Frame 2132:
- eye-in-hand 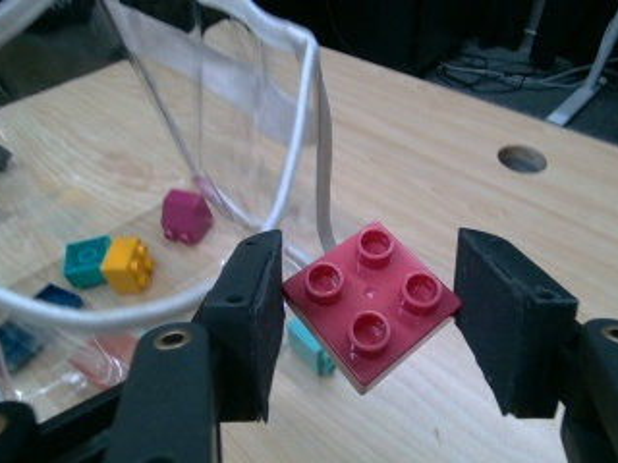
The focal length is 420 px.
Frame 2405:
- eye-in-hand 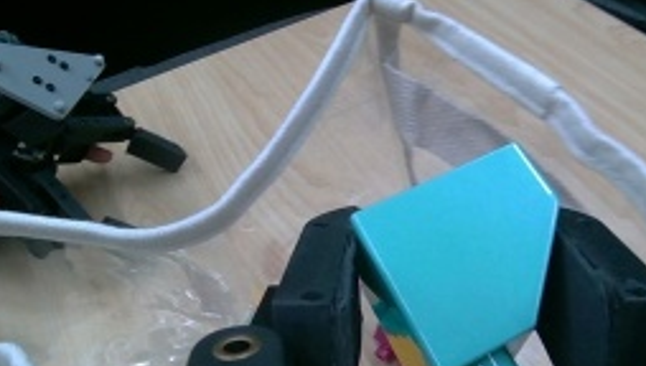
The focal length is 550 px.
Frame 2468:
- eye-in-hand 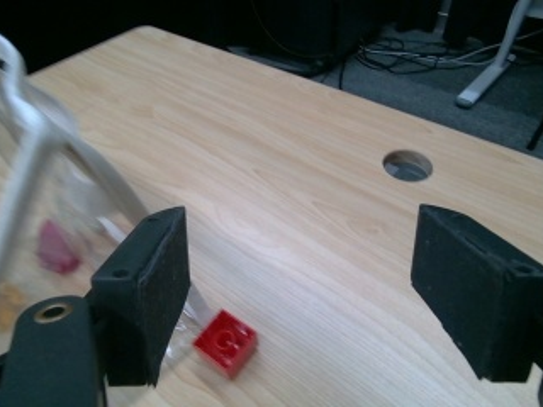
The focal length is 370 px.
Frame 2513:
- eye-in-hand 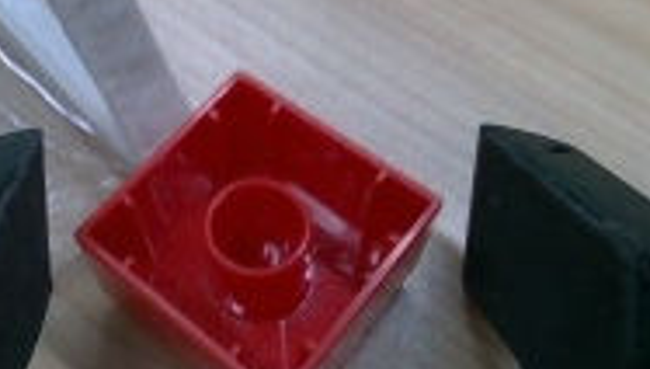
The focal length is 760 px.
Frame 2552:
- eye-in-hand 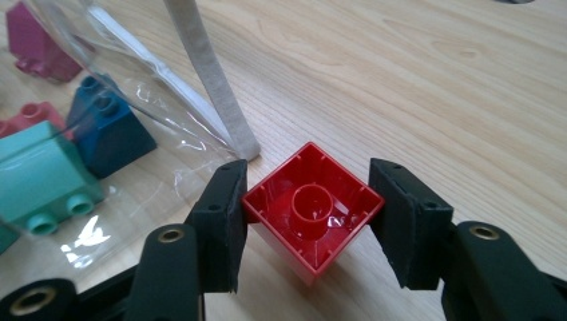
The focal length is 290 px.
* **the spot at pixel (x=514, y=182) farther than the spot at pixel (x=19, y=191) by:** 2.2 cm
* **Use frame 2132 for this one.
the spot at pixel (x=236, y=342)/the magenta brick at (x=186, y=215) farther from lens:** the magenta brick at (x=186, y=215)
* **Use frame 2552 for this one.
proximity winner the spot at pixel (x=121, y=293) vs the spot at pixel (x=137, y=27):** the spot at pixel (x=121, y=293)
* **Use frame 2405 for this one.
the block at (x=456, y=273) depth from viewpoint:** 8.8 cm
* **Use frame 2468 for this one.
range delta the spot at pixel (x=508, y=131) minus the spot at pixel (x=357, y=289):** 111.5 cm
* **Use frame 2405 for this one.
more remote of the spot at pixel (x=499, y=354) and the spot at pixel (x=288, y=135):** the spot at pixel (x=288, y=135)
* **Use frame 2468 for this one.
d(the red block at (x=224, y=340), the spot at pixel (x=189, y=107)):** 32.0 cm
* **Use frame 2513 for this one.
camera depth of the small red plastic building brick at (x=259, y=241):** 8.7 cm
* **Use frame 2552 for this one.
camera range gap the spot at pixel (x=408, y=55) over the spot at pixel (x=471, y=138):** 3.7 cm
